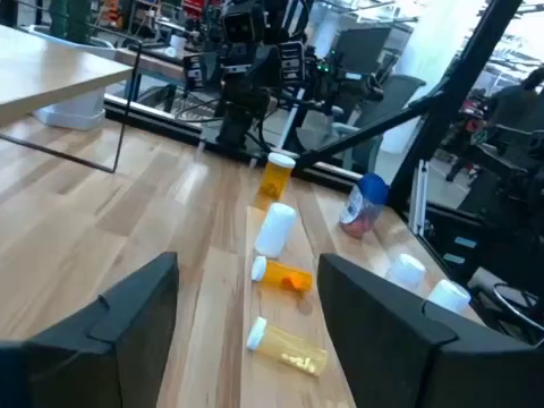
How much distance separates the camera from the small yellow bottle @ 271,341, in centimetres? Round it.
Maybe 31 cm.
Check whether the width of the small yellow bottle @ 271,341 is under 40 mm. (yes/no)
yes
